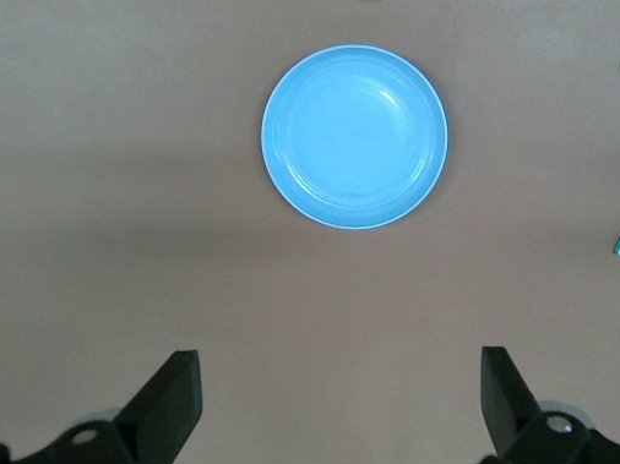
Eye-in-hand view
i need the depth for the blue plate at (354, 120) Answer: 52.3 cm
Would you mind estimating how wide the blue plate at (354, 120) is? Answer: 19.8 cm
